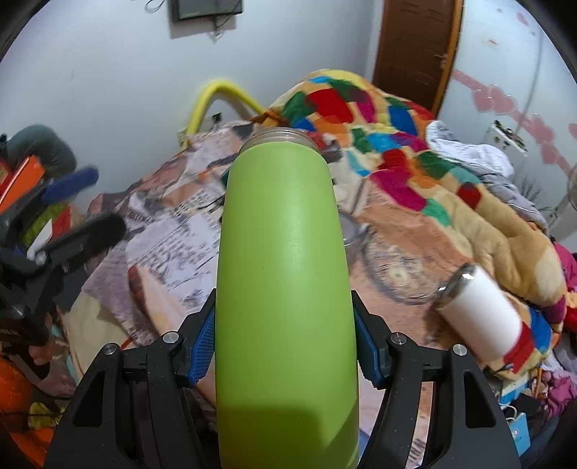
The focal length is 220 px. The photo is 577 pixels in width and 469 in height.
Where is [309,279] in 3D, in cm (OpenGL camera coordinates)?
(1.1, -1.7, -8.9)

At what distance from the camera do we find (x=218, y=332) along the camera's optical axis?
0.289 ft

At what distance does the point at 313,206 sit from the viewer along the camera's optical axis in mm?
107

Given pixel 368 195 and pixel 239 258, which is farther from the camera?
pixel 368 195

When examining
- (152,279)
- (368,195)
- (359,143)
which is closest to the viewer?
(152,279)

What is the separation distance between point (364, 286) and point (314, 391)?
23.3cm

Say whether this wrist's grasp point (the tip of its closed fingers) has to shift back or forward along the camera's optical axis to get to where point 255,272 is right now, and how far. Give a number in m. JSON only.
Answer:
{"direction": "back", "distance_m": 0.041}

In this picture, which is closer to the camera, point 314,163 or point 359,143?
point 314,163

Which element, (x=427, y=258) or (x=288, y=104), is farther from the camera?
(x=288, y=104)

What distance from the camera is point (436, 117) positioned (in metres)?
1.37

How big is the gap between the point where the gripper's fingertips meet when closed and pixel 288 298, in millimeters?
48

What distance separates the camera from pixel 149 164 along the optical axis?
1.10m

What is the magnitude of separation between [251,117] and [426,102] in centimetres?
194.8

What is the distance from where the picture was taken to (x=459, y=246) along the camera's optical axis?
0.41 m

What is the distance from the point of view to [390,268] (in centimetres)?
29.2

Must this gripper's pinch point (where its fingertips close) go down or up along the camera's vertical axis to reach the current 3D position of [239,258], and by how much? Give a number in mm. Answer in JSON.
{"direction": "up", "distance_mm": 28}

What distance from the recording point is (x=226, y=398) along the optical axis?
0.07m

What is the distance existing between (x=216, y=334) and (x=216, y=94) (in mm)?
1432

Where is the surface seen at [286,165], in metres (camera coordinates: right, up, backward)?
(0.003, 0.039, -0.115)

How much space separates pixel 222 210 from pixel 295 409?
13.43 inches

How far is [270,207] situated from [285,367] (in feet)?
0.23

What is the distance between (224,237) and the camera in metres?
0.11

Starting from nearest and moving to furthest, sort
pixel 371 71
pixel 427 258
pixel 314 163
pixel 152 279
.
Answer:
pixel 314 163 < pixel 152 279 < pixel 427 258 < pixel 371 71

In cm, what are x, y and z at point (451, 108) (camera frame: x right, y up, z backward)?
(141.9, 109.2, -120.6)

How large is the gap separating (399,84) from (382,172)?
2364mm

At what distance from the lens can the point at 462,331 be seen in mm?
198

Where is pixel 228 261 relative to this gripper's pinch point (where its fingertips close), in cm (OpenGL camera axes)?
(-2.5, 2.6, 3.2)
